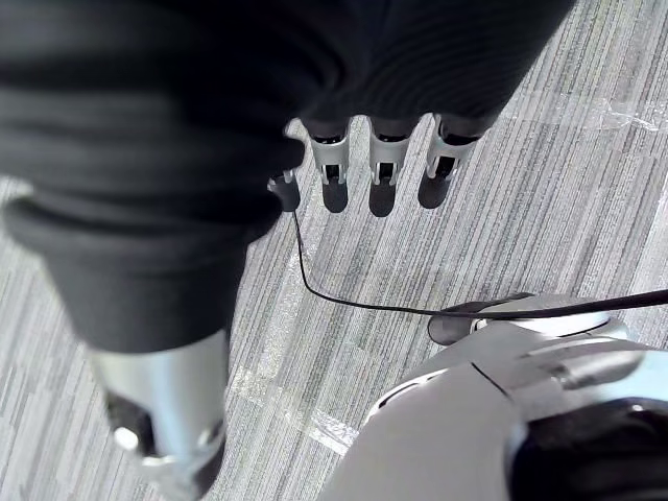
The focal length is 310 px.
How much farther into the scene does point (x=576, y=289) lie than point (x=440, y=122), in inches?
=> 15.6
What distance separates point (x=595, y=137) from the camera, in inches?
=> 20.5
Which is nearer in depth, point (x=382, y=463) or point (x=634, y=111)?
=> point (x=382, y=463)
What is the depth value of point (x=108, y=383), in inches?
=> 2.4
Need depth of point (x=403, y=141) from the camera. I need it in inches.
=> 5.3
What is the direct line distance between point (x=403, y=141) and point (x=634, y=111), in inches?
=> 25.0
